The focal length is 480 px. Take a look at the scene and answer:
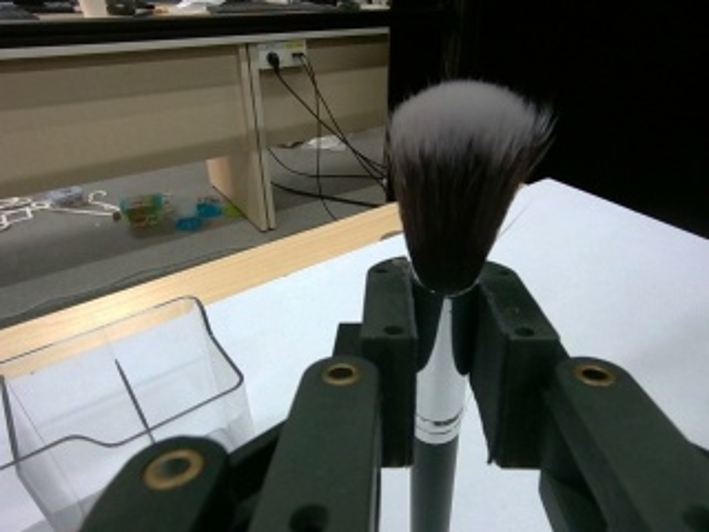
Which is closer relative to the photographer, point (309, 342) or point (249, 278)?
point (309, 342)

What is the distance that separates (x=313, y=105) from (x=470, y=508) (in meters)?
1.70

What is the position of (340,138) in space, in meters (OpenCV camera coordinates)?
(-0.053, -0.503, 1.913)

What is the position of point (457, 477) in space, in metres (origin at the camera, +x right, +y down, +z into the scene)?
(0.060, 0.122, 0.273)

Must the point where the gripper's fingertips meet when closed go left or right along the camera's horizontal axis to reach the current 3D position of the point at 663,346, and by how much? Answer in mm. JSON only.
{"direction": "right", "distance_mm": 222}

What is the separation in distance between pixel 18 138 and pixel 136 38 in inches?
23.79

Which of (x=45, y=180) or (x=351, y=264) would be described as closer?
(x=351, y=264)

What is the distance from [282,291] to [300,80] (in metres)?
1.45

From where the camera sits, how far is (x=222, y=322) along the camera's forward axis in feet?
1.30

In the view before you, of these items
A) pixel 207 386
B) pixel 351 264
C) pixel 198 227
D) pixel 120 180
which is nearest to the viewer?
pixel 207 386

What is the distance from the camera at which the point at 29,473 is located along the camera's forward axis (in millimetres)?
181

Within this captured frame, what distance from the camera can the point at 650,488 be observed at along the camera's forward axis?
0.05 metres

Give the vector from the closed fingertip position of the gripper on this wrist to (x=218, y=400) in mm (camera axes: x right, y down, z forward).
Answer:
(-80, 52, 108)

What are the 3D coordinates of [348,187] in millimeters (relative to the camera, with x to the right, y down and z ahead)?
(-21, -359, 2214)

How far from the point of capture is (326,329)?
0.39 metres

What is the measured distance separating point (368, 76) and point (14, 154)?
45.34 inches

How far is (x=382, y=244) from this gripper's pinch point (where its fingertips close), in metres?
0.39

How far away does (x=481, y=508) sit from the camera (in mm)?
256

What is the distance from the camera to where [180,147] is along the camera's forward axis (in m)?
1.65

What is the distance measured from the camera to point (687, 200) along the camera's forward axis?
3.205 ft

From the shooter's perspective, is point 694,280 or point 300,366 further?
point 694,280

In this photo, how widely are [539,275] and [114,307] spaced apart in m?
0.39

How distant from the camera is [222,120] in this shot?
5.508 ft

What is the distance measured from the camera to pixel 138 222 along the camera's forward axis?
6.694 ft

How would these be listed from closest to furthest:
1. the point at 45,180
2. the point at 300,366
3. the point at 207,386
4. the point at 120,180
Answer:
the point at 207,386 < the point at 300,366 < the point at 45,180 < the point at 120,180

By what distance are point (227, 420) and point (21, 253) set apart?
80.19 inches

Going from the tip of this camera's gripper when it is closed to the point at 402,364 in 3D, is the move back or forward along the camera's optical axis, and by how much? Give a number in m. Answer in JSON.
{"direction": "back", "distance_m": 0.035}
